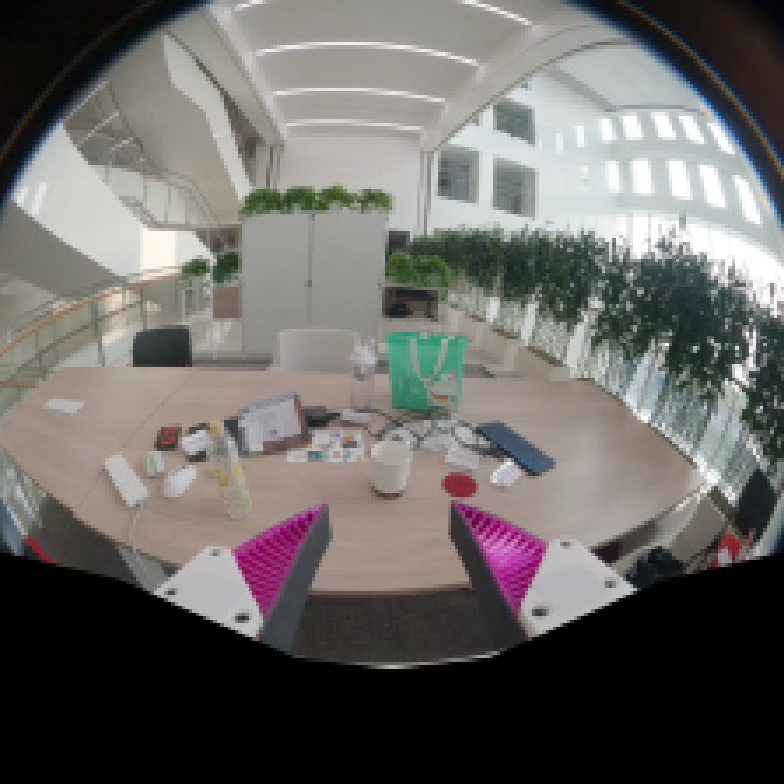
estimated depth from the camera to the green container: 0.999 meters
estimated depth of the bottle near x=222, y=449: 0.484 meters
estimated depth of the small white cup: 0.698 meters
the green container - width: 0.232 meters
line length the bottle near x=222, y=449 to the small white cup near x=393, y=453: 0.378 meters
